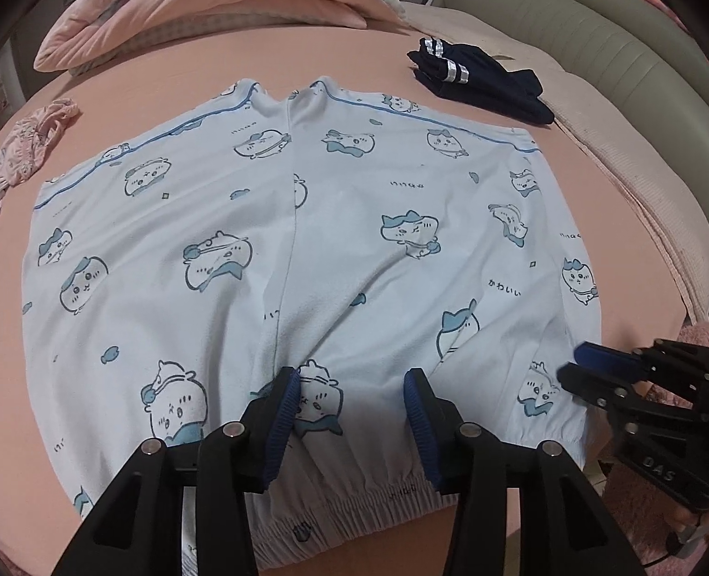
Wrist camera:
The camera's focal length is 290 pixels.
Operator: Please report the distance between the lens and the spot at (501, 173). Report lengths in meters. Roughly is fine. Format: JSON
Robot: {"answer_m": 0.21}
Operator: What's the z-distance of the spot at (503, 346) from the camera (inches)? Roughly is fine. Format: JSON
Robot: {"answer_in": 5}
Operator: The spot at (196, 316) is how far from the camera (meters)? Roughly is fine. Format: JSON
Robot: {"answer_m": 0.12}
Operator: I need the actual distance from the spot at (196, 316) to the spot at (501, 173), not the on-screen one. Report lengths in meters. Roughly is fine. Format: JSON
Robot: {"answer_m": 0.25}
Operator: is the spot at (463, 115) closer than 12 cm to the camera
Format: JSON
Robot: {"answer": false}
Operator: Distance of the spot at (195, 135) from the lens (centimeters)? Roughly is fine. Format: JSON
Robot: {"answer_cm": 18}
